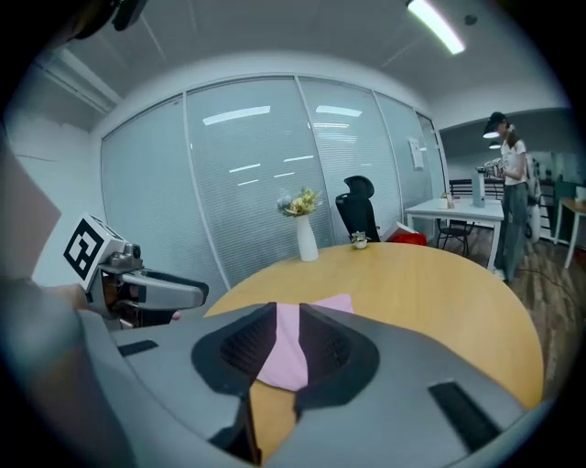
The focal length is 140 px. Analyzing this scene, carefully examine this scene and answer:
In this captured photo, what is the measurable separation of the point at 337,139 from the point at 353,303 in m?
1.426

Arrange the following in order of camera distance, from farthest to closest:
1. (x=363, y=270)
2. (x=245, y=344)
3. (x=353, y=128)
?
(x=353, y=128) > (x=363, y=270) > (x=245, y=344)

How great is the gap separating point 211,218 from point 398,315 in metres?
1.207

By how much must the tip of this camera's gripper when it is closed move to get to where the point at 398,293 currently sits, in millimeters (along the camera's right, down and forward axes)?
(313, 109, 205)

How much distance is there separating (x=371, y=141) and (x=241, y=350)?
74.70 inches

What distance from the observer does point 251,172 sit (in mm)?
1027

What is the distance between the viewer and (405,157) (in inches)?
55.35

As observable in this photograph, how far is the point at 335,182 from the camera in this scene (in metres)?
1.215

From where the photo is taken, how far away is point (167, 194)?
86.9cm

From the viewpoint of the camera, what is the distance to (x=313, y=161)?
113.2cm

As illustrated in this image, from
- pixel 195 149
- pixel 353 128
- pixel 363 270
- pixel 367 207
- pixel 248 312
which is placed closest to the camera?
pixel 248 312

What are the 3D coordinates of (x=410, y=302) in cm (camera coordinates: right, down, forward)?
(31.2, 17.0, 26.8)

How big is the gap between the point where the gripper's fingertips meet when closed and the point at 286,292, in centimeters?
40.1

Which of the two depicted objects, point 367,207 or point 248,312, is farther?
point 367,207

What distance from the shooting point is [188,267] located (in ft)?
3.289

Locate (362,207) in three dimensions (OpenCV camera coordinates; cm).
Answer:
(45.8, -18.6, 80.4)

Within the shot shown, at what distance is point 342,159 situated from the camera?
3.922 feet

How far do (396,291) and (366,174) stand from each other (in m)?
1.368

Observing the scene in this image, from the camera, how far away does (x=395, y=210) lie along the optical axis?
147.4cm

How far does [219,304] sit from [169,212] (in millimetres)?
939

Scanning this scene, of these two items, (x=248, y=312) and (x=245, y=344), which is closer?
(x=245, y=344)

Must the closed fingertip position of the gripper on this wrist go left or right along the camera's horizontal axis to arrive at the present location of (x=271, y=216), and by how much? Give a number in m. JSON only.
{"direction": "left", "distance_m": 0.145}

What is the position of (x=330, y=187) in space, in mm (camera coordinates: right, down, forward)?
(383, -453, 1213)

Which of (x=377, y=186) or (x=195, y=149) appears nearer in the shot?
(x=195, y=149)

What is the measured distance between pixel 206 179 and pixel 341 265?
3.671 ft

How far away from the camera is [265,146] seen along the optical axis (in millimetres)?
1015

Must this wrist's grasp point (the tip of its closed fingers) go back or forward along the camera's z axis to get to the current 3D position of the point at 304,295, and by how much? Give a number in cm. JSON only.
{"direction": "forward", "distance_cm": 32.8}
